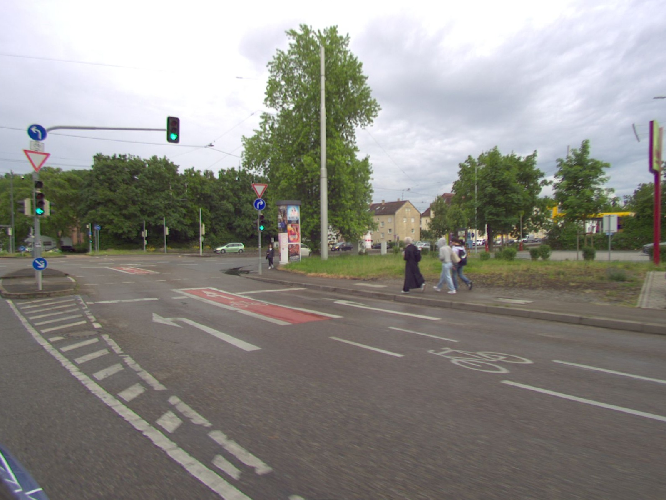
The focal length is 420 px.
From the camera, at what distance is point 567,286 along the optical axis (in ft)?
38.2

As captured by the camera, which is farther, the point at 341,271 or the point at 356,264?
the point at 356,264

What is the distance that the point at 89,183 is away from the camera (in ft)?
191

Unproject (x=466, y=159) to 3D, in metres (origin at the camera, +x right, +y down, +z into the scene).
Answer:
(15.36, -10.08, 47.97)

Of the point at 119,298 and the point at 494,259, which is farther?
the point at 494,259

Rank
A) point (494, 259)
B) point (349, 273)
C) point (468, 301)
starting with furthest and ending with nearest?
point (494, 259) → point (349, 273) → point (468, 301)

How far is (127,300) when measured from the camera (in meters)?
12.4

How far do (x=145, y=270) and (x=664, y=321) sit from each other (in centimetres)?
2527

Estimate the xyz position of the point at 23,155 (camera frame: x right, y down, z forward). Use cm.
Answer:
(-1084, -322, 1442)

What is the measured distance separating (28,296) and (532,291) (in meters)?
14.8

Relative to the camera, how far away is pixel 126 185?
57.0m

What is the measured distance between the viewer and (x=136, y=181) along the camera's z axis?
62664mm

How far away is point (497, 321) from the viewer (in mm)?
8541

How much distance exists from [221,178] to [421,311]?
6441 cm

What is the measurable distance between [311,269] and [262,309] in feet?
34.6

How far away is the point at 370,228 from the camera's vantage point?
33.6 metres

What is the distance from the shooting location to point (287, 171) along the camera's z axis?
28.8 metres

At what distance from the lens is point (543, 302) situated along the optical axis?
32.3 feet

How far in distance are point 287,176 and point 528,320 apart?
22.8m

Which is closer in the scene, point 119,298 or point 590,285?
point 590,285

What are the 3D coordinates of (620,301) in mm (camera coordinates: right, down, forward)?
(6656, 1159, 9711)

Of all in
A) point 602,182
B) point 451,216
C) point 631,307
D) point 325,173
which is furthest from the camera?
point 451,216

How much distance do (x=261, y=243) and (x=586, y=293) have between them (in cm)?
6371
